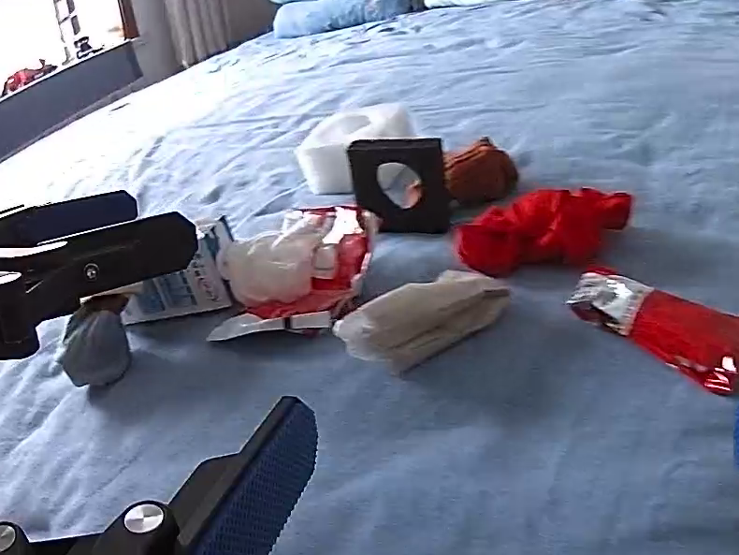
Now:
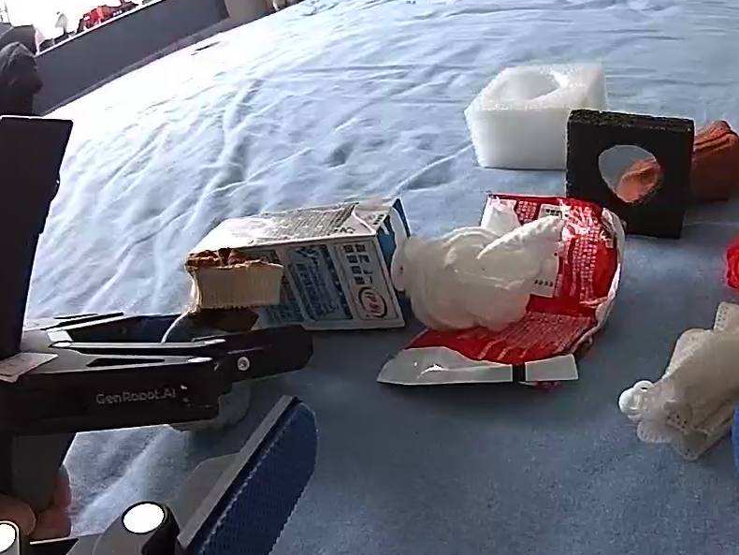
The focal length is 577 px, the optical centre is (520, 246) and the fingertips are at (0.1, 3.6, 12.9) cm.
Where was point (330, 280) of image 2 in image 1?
[179, 275]
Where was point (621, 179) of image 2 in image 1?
[405, 191]
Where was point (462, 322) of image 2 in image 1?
[263, 297]
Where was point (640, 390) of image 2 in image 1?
[343, 321]
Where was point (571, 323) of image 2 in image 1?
[340, 294]
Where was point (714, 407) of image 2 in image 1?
[409, 335]
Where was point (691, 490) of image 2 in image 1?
[393, 394]
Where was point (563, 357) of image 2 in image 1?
[321, 312]
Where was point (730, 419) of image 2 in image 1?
[428, 346]
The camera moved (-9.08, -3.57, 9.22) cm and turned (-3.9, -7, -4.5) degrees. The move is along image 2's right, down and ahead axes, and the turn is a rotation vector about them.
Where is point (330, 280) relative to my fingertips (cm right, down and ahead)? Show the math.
In image 1: (179, 275)
Lens distortion: significant, but it mostly cancels in the depth
Corrected for the turn = (179, 275) rotated by (3.9, 7, 4.5) degrees = (268, 213)
Shift in y = 213 − 280 = -67 px
Pixels from centre = 213 − 246 = -33 px
Depth = (focal length × move down − pixels from centre × move ahead) ÷ shift = (577 × (-3.57) − (-33) × 9.22) ÷ (-67) = (-2059.89 − (-304.26)) ÷ (-67) = -1755.63 ÷ (-67) = 26.2 cm
Right of the camera ≈ -9.0 cm
Down from the camera ≈ 1.6 cm
Offset = (right, down, depth) − fingertips = (-9.0, 1.6, 26.2) − (0.1, 3.6, 12.9) = (-9.1, -2.0, 13.3) cm
Between the fingers? no
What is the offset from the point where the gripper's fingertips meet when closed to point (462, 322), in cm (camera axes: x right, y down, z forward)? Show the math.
In image 1: (263, 297)
Lens distortion: too large to triangulate
Depth ≈ 24.6 cm
Right of the camera = (x − centre x) × depth ÷ focal length = (462 − 520) × 24.6 ÷ 577 = -2.5 cm
Down from the camera = (y − centre y) × depth ÷ focal length = (322 − 246) × 24.6 ÷ 577 = 3.2 cm
Offset = (right, down, depth) − fingertips = (-2.5, 3.2, 24.6) − (0.1, 3.6, 12.9) = (-2.6, -0.4, 11.7) cm
Between the fingers? no
